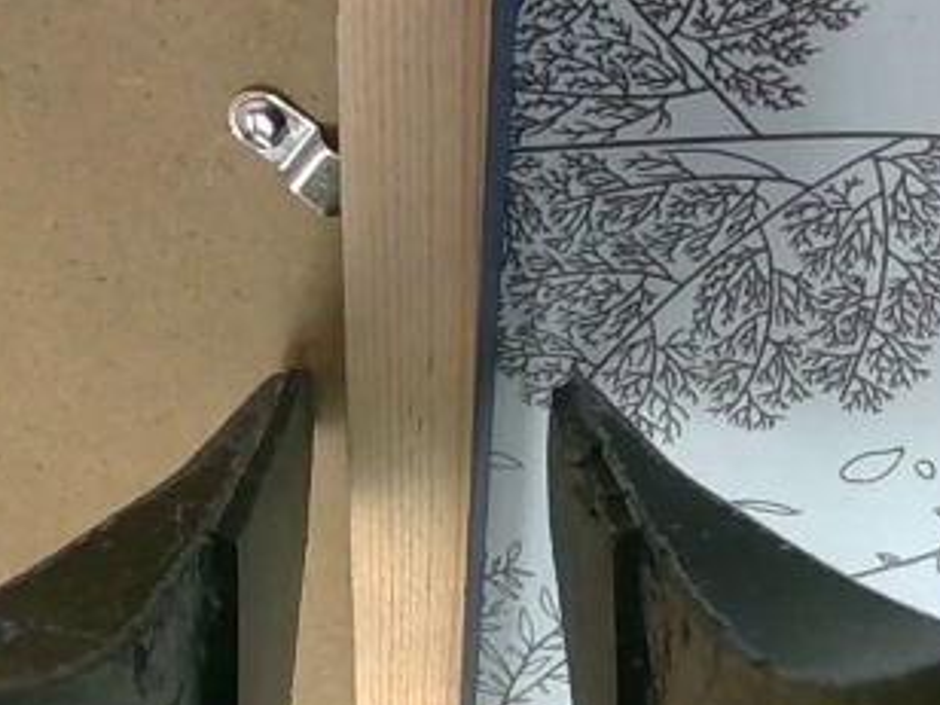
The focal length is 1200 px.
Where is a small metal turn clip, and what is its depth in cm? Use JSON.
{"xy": [270, 123], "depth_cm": 13.9}
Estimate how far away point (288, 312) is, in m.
0.155
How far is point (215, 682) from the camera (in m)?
0.084
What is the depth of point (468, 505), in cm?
15.9
